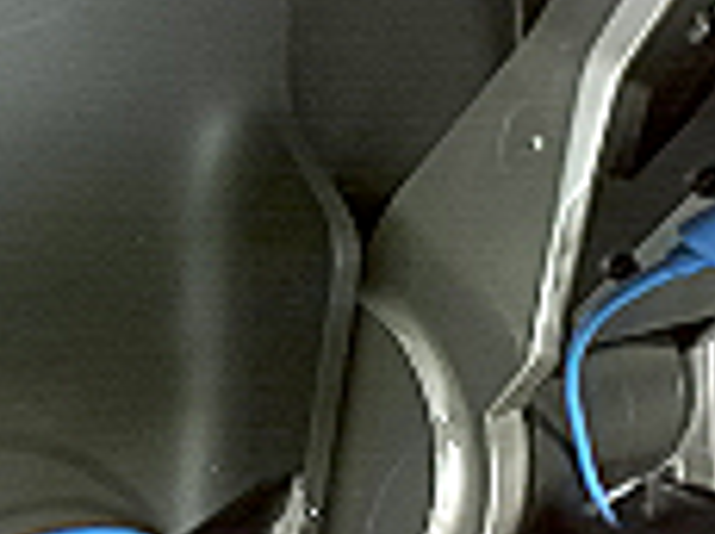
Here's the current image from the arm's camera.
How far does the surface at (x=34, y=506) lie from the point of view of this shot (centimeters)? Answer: Depth: 16.9 cm.
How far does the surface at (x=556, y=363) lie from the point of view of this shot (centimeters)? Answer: Depth: 15.7 cm.
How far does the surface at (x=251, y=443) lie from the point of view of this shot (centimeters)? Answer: Depth: 19.7 cm.
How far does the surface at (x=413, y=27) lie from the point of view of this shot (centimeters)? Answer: Depth: 29.1 cm.
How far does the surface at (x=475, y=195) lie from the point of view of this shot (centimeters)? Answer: Depth: 16.8 cm.
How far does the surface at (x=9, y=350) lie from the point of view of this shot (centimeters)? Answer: Depth: 16.2 cm.
